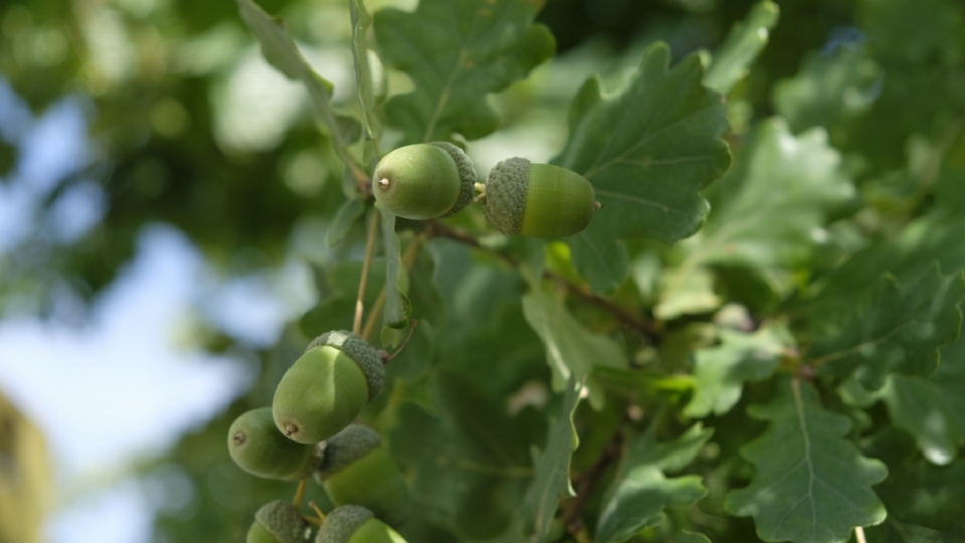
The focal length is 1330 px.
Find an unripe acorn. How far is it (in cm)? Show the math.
Pixel: (327, 387)
Endpoints: (283, 432), (368, 344)
Span in the image = √((368 - 283)² + (432 - 344)²) = 122 px
Physical span ≈ 2.6 cm
Depth = focal length × physical span / span in the image = 1330 × 2.6 / 122 = 28.3 cm
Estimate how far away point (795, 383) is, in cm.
34.7
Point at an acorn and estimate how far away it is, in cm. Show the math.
Pixel: (537, 199)
Endpoints: (480, 195), (598, 207)
Span in the image = √((598 - 480)² + (207 - 195)²) = 119 px
Physical span ≈ 2.6 cm
Depth = focal length × physical span / span in the image = 1330 × 2.6 / 119 = 29.1 cm
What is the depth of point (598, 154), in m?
0.343
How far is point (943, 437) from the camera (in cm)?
32.7
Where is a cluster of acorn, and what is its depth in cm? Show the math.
Pixel: (499, 194)
Endpoints: (376, 174), (597, 208)
Span in the image = √((597 - 376)² + (208 - 174)²) = 224 px
Physical span ≈ 4.9 cm
Depth = focal length × physical span / span in the image = 1330 × 4.9 / 224 = 29.1 cm
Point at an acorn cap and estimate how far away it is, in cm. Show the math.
Pixel: (507, 195)
Endpoints: (501, 232), (513, 157)
Span in the image = √((513 - 501)² + (232 - 157)²) = 76 px
Physical span ≈ 1.7 cm
Depth = focal length × physical span / span in the image = 1330 × 1.7 / 76 = 29.8 cm
